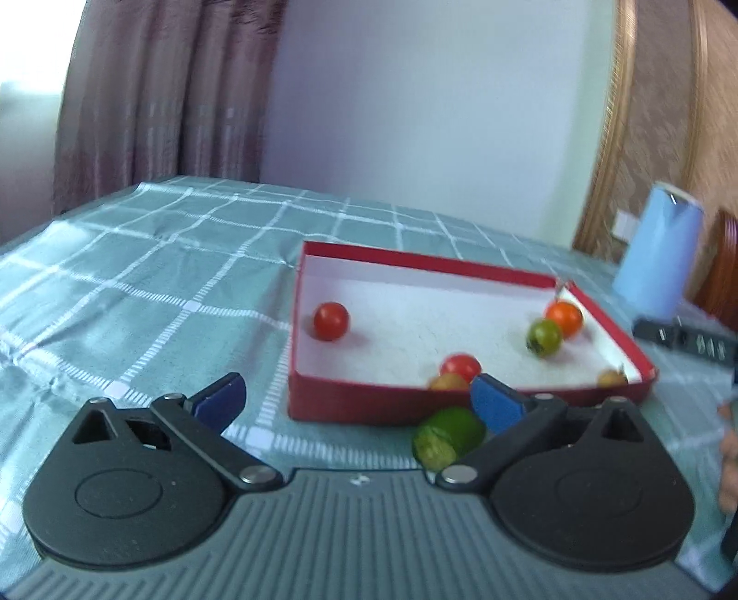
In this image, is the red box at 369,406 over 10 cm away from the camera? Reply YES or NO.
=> YES
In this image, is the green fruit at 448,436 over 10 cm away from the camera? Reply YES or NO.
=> YES
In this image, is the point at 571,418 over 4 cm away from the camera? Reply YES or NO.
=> YES
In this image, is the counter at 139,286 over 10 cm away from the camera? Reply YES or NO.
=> YES
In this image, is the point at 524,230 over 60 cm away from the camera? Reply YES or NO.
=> YES
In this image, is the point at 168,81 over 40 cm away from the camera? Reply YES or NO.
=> YES
